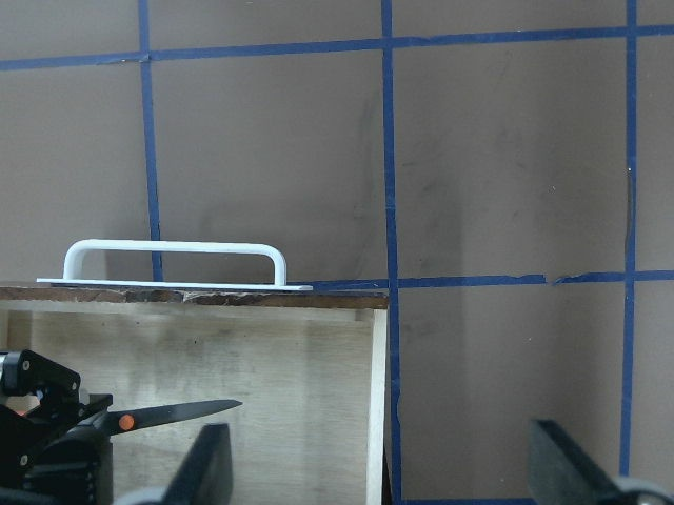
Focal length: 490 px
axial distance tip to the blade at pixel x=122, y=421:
16 cm
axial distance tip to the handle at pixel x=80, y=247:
20 cm
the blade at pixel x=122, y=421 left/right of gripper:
left
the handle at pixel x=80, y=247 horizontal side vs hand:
left
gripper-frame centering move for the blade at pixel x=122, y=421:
left by 16 cm; down by 7 cm
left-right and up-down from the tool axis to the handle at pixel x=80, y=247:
left by 20 cm; up by 4 cm
